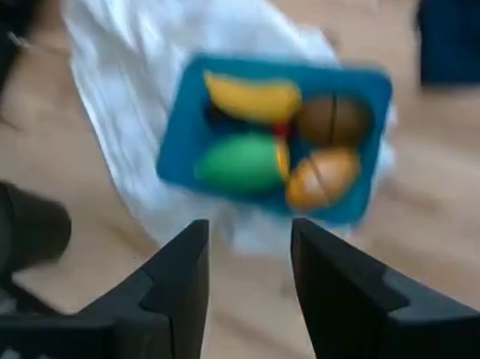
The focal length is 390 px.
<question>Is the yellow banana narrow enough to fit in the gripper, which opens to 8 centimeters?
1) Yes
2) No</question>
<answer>1</answer>
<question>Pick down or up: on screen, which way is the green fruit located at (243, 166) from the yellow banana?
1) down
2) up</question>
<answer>1</answer>
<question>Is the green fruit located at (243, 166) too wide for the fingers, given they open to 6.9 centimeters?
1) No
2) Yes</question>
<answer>1</answer>
